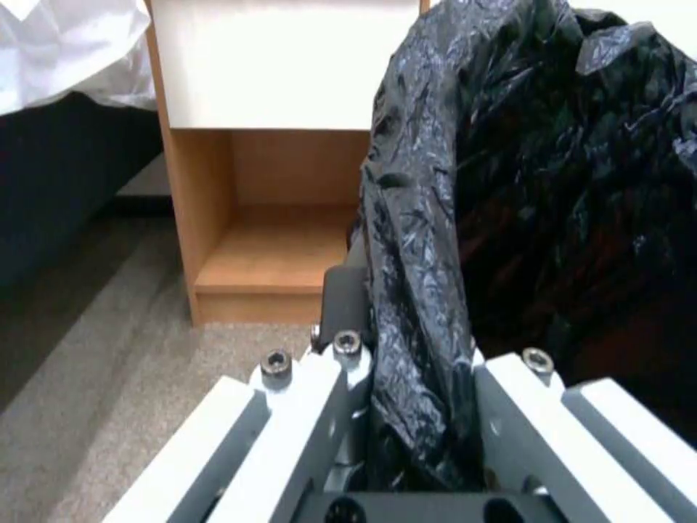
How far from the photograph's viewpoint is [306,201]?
904mm

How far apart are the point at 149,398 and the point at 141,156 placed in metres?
0.335

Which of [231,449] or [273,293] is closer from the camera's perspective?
[231,449]

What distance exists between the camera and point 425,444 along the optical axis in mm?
85

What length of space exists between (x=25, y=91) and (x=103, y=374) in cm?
36.6

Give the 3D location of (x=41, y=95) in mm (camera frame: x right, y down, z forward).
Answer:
(-310, -126, 354)

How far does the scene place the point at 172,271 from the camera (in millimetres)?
793

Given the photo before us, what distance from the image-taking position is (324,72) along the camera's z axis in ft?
1.659

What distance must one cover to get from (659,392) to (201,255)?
65.4cm

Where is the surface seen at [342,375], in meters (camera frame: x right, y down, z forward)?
(-0.001, 0.022, 0.089)

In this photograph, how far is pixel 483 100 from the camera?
0.148 meters

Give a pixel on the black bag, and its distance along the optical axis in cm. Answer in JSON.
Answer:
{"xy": [417, 304], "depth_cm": 9.3}

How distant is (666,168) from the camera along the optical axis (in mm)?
164

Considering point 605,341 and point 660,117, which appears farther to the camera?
point 605,341

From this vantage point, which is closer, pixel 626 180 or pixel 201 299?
pixel 626 180

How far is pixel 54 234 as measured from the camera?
18.10 inches

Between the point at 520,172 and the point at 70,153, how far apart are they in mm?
556

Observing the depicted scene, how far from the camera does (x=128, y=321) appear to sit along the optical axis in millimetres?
668
